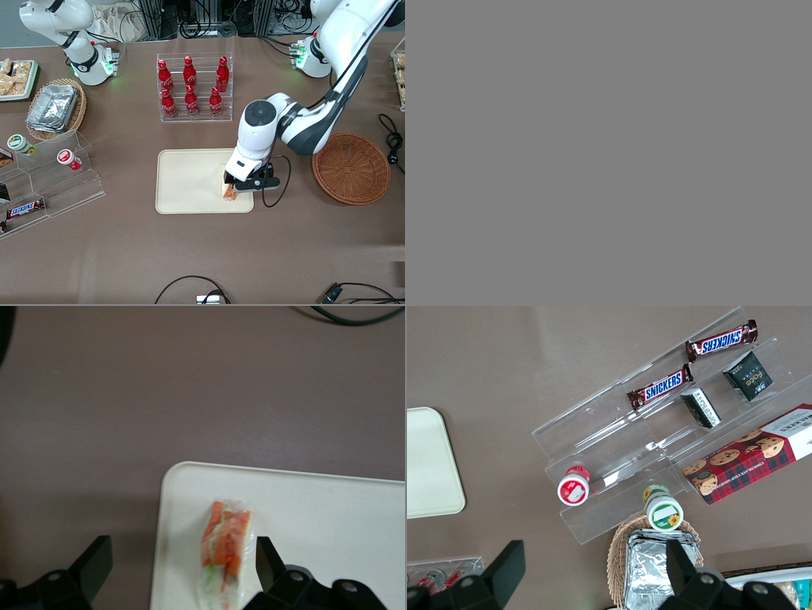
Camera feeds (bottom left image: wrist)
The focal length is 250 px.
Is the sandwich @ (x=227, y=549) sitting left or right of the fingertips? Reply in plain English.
Aligning the TCP with the sandwich @ (x=227, y=549) requires a shift to the right.
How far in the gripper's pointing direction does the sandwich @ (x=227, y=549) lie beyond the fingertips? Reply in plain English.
Only counting the approach direction, the sandwich @ (x=227, y=549) is forward of the fingertip plane by 78 millimeters.
